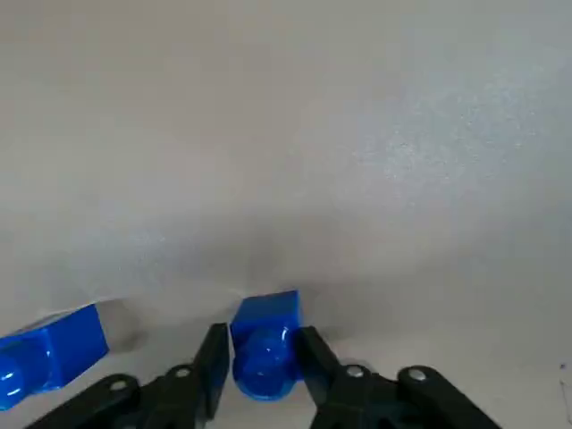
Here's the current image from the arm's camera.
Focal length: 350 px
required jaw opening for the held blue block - 3 centimeters
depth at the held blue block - 16 centimeters
